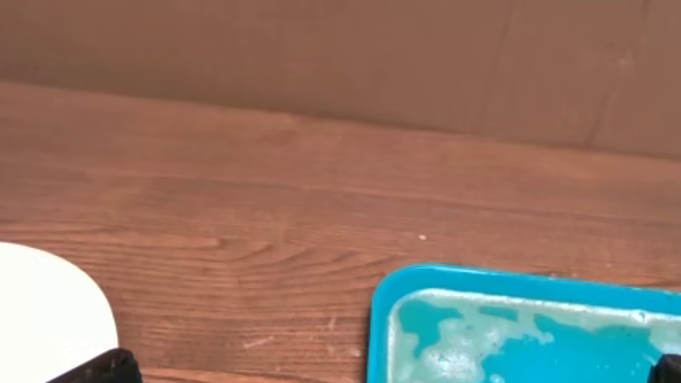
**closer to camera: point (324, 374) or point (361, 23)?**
point (324, 374)

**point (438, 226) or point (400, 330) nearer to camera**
Point (400, 330) sits closer.

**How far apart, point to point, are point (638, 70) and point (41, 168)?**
Approximately 61.3 centimetres.

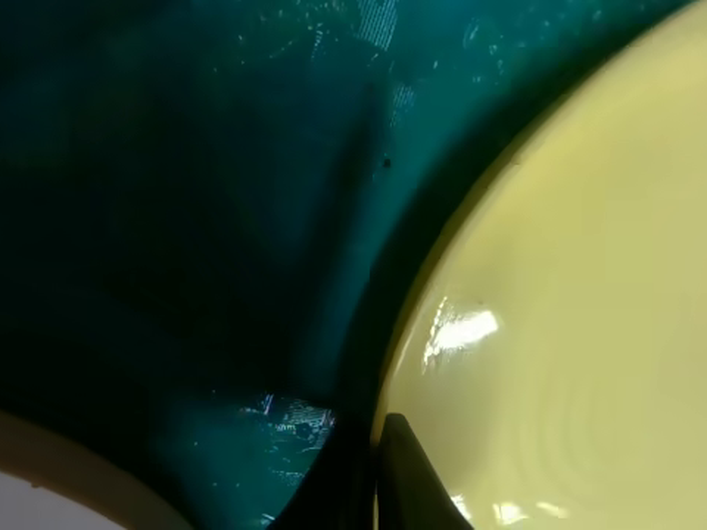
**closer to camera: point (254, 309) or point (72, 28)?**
point (72, 28)

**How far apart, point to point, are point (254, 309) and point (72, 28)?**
Approximately 5.2 centimetres.

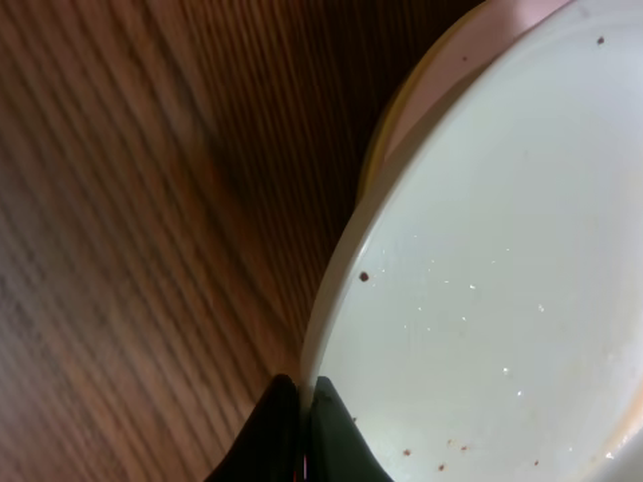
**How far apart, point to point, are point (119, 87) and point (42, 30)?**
Approximately 2.5 centimetres.

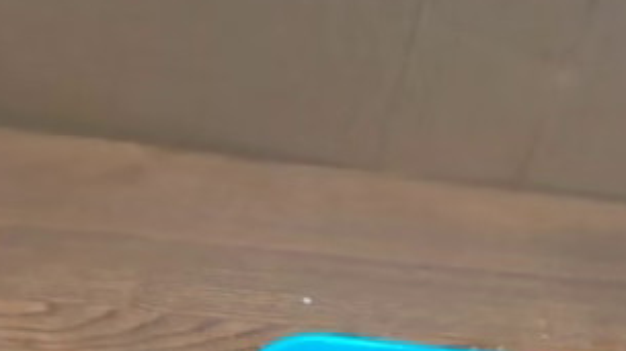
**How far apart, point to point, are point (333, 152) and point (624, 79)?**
Approximately 26.9 centimetres.

